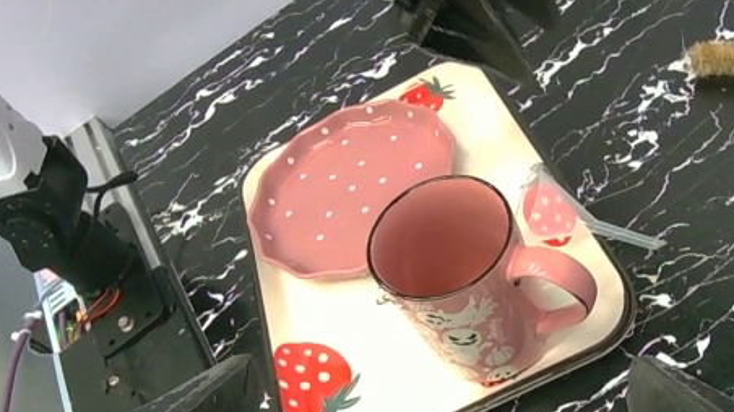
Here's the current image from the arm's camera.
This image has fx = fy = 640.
(1) On which side of the plate at [322, 197] do the gripper's jaws appear in the photo, left or right?
(A) right
(B) left
Solution: A
(2) The cup stays put; if you carried the plate at [322, 197] there, would you move it right or left across the image?
(A) right
(B) left
Solution: A
